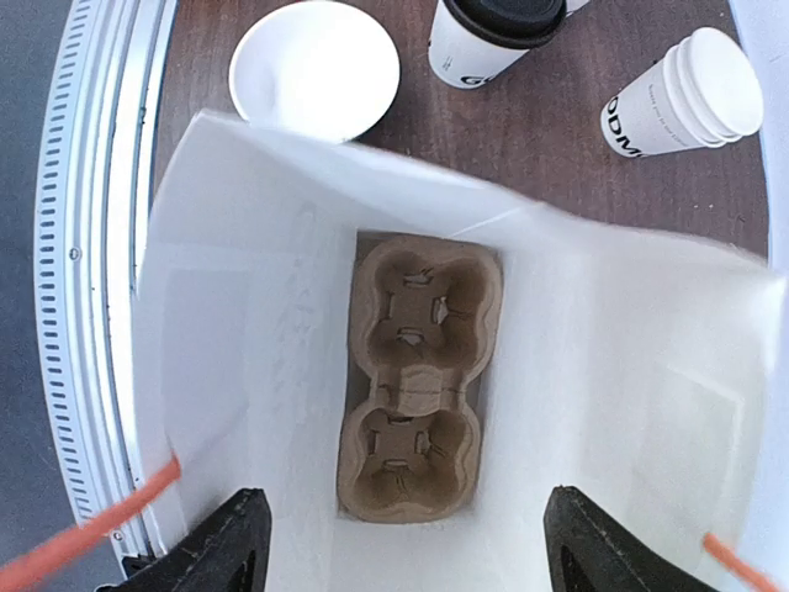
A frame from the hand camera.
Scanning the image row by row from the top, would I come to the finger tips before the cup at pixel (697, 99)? No
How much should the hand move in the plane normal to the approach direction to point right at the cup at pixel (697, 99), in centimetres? Right by 21 centimetres; up by 12 centimetres
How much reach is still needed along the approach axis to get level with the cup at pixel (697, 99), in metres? Around 0.20 metres
